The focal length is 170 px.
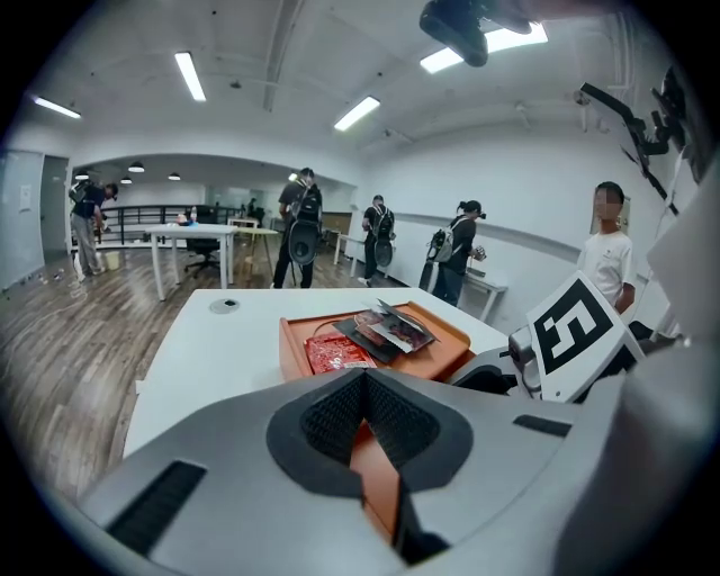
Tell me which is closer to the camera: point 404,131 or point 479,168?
point 479,168

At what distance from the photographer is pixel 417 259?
10.233 feet

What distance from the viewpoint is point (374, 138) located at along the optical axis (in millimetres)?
3263

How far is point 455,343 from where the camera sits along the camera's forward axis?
227 millimetres

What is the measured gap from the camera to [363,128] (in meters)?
2.974

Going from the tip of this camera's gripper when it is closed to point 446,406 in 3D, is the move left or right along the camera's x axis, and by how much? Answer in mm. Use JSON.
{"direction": "right", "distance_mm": 27}

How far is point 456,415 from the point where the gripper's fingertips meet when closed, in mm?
63

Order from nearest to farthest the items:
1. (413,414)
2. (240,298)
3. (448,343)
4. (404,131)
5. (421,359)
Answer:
(413,414) → (421,359) → (448,343) → (240,298) → (404,131)

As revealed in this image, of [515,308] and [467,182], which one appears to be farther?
[467,182]

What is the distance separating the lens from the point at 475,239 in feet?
7.275

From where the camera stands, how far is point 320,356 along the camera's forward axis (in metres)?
0.153

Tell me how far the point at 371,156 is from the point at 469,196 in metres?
3.108

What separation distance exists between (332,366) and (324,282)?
260.6cm

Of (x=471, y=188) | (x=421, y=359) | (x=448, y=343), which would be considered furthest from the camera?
(x=471, y=188)

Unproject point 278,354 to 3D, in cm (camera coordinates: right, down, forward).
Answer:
(-12.8, 10.6, 23.4)

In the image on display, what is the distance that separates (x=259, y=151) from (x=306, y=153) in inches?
43.01

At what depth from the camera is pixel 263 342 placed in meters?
0.247

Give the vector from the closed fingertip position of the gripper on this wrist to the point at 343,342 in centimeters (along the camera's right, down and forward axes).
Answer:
(-2.8, 0.8, 6.7)

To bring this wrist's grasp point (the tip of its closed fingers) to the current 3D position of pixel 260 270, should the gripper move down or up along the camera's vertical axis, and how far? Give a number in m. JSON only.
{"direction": "up", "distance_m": 0.301}

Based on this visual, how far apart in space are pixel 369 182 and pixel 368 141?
1.064m

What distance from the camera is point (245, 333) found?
0.827 ft

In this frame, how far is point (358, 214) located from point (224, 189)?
3811 mm

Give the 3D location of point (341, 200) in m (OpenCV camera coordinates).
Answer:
(-0.700, -2.805, 5.236)

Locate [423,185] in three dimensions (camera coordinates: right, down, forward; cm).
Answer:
(114.5, -190.1, 282.9)

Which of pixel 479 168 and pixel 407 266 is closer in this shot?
pixel 479 168

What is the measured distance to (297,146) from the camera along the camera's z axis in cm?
316.3

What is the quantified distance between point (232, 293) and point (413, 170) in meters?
3.774
